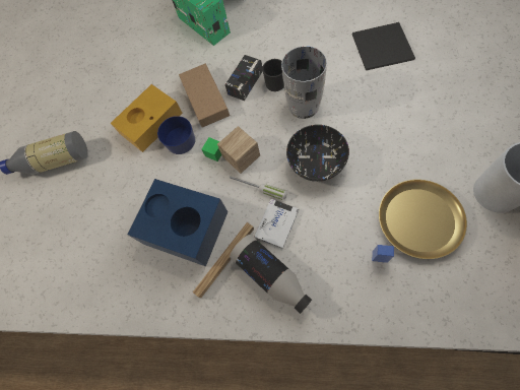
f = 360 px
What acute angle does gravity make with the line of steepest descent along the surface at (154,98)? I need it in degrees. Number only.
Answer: 90
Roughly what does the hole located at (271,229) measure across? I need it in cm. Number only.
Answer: 3
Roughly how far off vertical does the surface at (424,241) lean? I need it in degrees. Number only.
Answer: 90
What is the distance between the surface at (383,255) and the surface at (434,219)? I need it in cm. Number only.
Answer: 14
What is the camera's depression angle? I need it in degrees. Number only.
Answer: 67
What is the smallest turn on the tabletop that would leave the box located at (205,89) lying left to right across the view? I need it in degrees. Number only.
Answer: 67
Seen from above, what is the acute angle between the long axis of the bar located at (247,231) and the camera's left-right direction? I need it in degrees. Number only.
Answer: 53
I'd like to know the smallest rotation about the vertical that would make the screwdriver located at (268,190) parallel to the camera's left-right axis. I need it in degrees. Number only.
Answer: 23
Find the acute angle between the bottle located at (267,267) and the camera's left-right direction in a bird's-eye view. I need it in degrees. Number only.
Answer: 43
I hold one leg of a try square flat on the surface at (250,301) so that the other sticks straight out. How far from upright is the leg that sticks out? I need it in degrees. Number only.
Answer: 0
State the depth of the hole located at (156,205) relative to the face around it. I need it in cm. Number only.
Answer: 1
